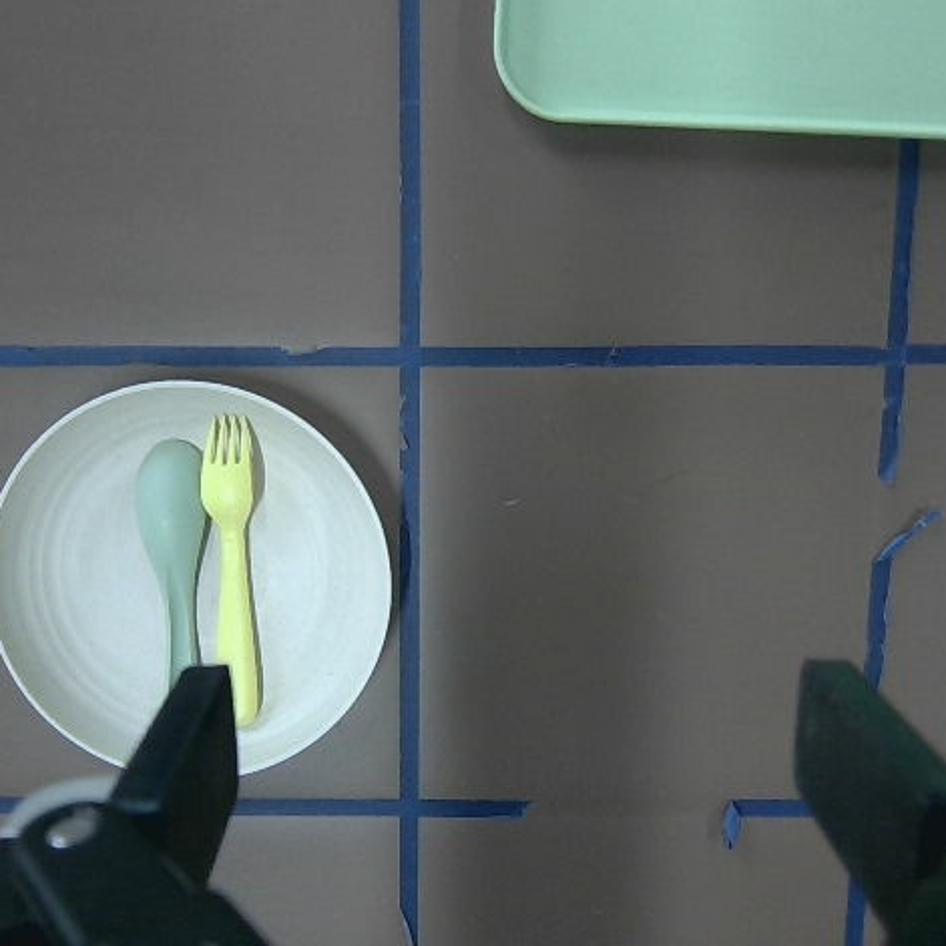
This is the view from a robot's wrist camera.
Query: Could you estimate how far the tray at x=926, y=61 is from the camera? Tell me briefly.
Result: Around 17.3 in.
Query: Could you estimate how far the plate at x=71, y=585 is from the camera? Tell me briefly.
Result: Around 18.7 in.
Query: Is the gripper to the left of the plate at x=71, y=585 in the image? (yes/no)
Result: no
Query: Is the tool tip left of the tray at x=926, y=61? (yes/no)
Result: yes
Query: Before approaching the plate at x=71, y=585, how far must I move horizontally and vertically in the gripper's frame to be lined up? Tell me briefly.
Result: It's 8.2 in left and 3.5 in down.
